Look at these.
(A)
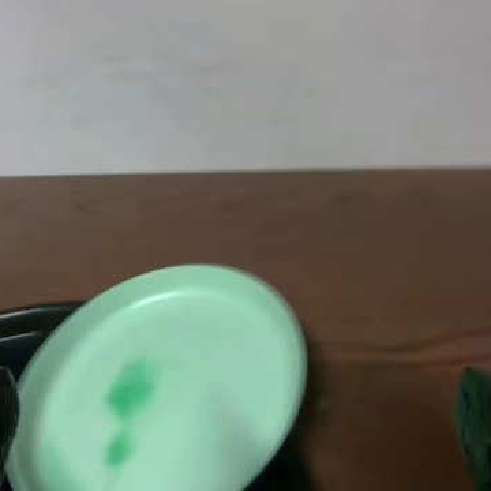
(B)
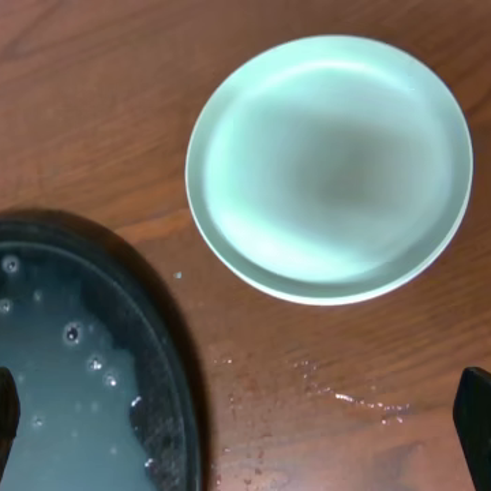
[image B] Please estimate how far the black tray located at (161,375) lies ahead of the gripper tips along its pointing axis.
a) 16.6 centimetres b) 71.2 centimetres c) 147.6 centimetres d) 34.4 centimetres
a
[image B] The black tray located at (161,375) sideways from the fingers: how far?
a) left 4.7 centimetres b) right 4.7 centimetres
a
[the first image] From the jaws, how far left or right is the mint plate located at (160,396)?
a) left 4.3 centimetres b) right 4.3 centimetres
a
